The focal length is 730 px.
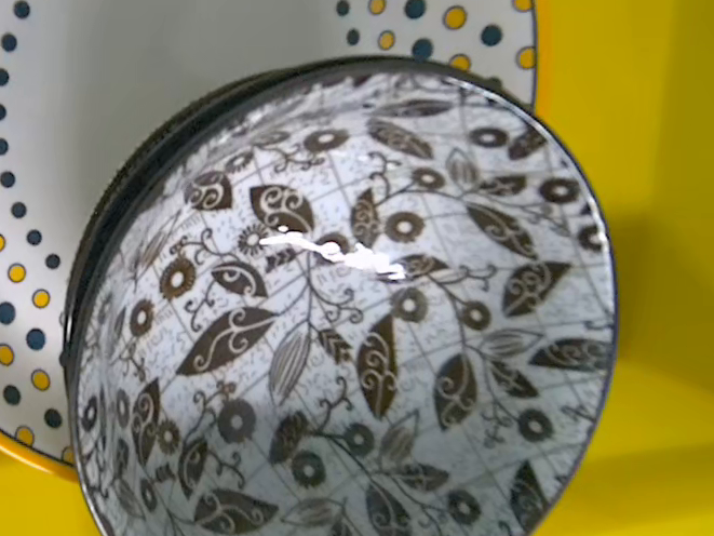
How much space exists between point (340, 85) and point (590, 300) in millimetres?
74

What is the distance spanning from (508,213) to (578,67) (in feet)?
0.52

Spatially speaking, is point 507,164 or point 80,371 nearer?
point 80,371

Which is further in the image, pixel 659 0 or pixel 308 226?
pixel 659 0

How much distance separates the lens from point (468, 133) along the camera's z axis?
0.525ft

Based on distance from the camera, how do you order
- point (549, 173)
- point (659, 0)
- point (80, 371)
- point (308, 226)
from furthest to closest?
1. point (659, 0)
2. point (308, 226)
3. point (549, 173)
4. point (80, 371)

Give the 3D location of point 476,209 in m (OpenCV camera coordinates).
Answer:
(0.025, -0.012, 0.183)

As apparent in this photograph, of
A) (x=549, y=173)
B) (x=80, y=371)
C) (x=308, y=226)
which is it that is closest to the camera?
(x=80, y=371)

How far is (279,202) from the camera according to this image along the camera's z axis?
7.19 inches

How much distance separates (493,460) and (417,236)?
0.05 m

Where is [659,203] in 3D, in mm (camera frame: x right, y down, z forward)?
(113, -23, 343)

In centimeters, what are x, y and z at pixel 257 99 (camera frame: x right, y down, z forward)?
(-1.8, -2.7, 12.9)

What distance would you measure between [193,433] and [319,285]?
49 mm

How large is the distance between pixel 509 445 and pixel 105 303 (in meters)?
0.10

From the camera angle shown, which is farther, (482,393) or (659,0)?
(659,0)

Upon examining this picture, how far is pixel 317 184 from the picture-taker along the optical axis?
18.3cm

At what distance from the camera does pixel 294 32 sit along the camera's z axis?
228 mm

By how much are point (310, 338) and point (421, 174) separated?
0.163ft

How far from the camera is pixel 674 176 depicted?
0.34m

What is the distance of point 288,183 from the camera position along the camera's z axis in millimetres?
180

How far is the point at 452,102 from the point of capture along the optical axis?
0.491ft

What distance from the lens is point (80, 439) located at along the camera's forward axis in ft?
0.42

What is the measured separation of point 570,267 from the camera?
0.17 meters
